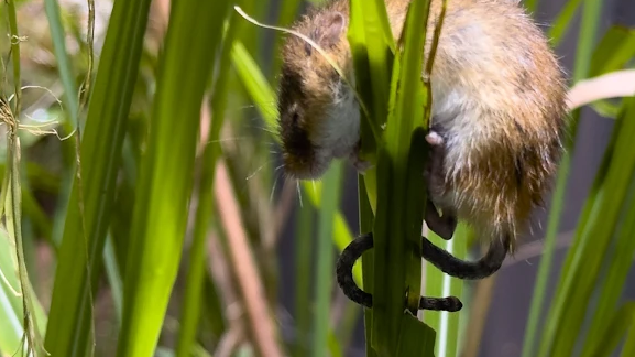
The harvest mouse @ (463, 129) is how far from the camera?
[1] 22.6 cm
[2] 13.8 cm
[2] 13.8 cm
